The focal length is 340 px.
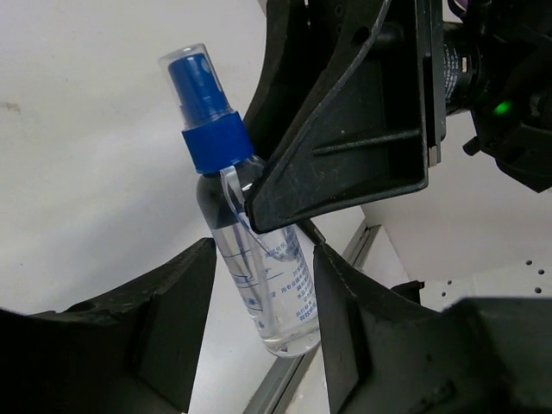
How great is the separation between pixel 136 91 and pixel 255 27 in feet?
1.192

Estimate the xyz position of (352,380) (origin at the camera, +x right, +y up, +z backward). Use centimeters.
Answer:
(1.6, -3.5, -6.9)

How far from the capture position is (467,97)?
0.651ft

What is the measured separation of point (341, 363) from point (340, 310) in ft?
0.040

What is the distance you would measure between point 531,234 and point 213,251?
745mm

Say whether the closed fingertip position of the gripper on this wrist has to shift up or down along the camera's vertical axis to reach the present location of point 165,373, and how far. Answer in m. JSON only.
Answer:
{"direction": "down", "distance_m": 0.025}

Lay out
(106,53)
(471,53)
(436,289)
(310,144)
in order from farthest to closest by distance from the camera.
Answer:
(436,289) > (106,53) > (471,53) > (310,144)

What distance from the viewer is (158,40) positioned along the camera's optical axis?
448 mm

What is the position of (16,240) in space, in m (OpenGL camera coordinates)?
(-0.205, -0.024, -0.265)

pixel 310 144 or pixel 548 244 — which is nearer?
pixel 310 144

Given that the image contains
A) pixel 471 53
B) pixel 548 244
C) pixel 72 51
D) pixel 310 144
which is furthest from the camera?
pixel 548 244

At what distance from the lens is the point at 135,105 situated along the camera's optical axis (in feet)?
1.280

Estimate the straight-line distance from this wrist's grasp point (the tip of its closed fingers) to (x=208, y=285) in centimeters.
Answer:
2.9

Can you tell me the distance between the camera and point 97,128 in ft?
1.131

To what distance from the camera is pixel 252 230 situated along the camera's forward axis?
11.9 cm

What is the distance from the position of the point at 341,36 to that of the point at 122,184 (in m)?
0.288

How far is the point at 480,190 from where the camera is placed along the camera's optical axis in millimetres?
680

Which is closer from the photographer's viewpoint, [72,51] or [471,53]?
[471,53]

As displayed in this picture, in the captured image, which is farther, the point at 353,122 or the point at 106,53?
the point at 106,53

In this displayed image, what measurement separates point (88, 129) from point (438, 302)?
489 mm

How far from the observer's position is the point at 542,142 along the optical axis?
200 millimetres

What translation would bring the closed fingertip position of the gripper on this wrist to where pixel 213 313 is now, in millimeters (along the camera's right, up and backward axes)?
(-66, -102, -238)

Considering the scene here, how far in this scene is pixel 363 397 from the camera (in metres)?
0.068

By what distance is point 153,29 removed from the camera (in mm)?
447

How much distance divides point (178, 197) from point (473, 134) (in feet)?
1.863

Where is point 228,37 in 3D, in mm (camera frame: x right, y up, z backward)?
(-82, 295, -575)

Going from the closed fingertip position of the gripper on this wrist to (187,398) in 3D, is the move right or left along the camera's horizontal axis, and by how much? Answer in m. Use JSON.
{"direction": "left", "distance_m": 0.022}
